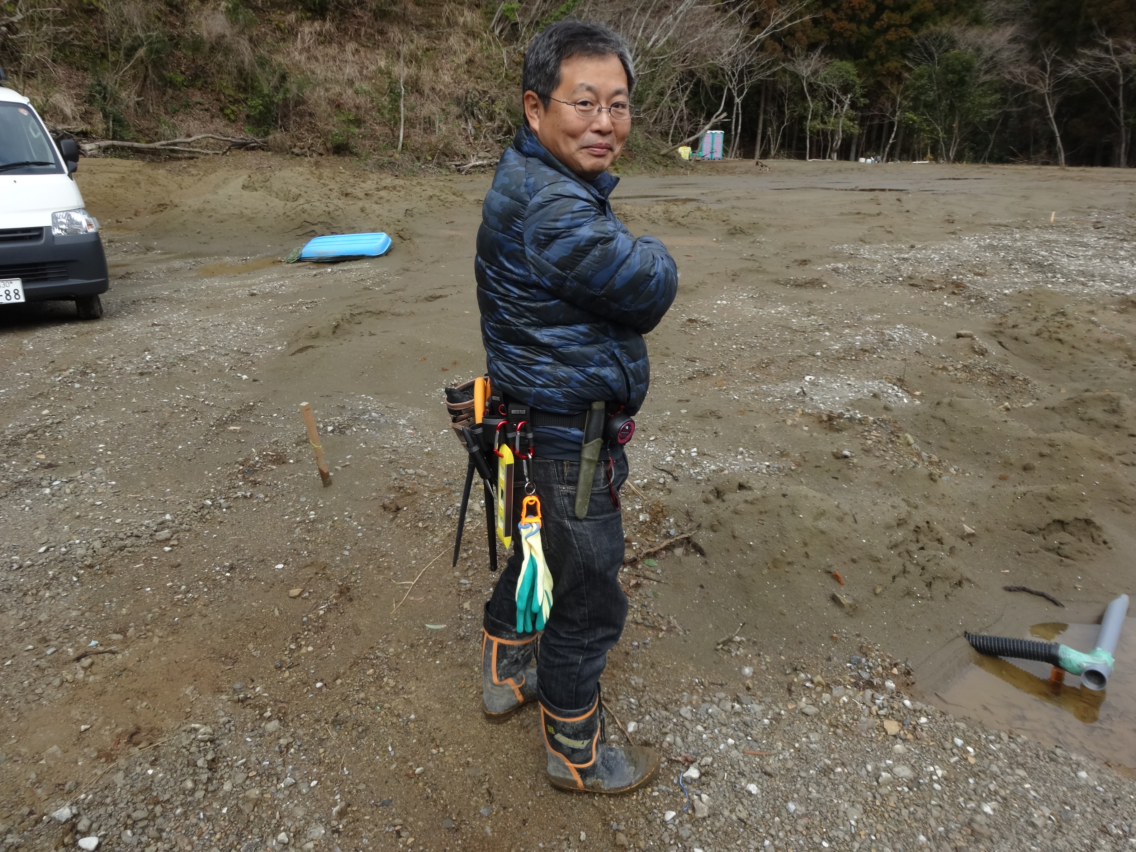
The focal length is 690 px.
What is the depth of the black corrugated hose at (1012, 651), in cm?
255.7
